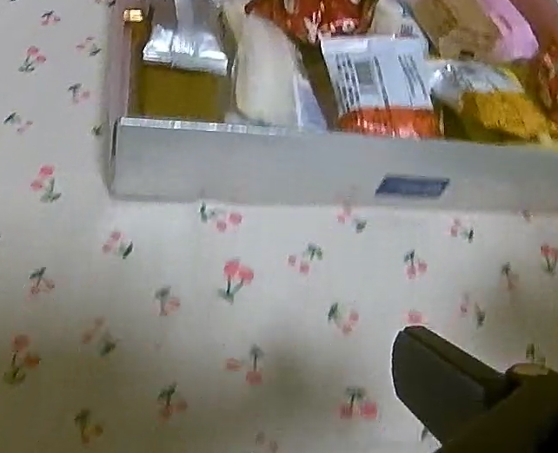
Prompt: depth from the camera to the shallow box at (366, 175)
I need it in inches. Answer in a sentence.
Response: The shallow box at (366, 175) appears at a camera distance of 10.2 in.

